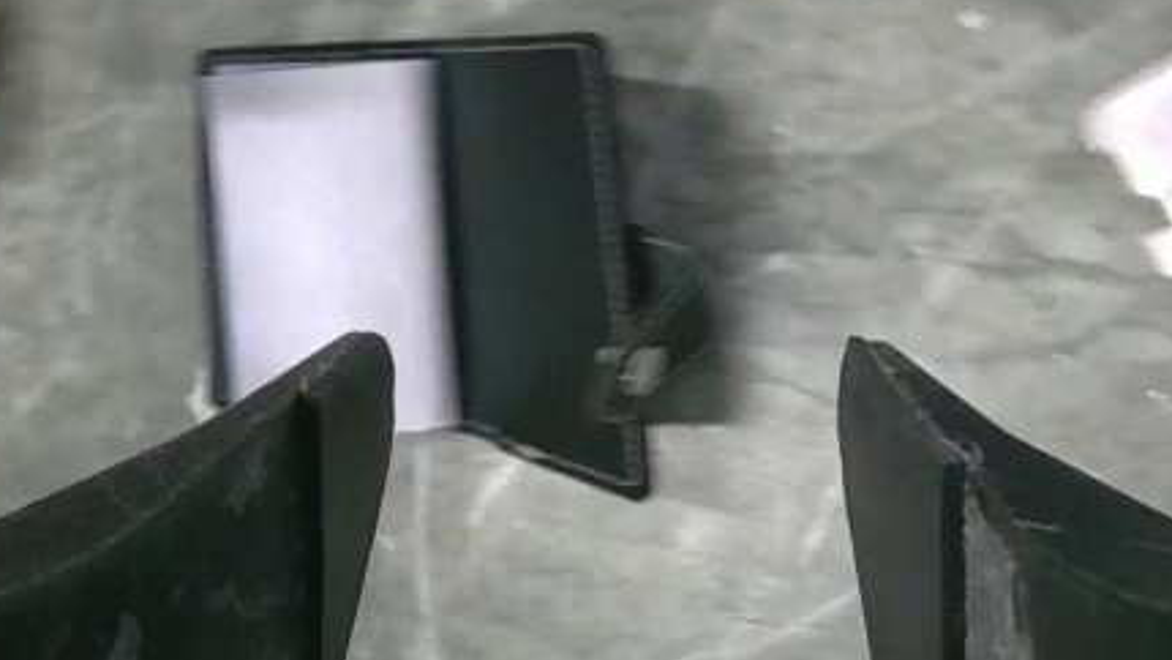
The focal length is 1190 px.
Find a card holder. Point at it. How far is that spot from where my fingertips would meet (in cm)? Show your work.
Where the fingertips would meet: pixel (613, 367), depth ~ 14.9 cm
Card holder: pixel (410, 162), depth ~ 29.6 cm
Ahead = object depth - fingertip depth = 29.6 - 14.9 = 14.7 cm
Right of the fingertips ~ -5.6 cm
Down from the fingertips ~ -3.3 cm
Straight-line distance = sqrt(ahead**2 + right**2 + down**2) = sqrt(14.7**2 + (-5.6)**2 + (-3.3)**2) = 16.1 cm
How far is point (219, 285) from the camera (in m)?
0.320
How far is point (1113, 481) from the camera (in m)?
0.249
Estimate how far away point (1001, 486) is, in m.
0.093
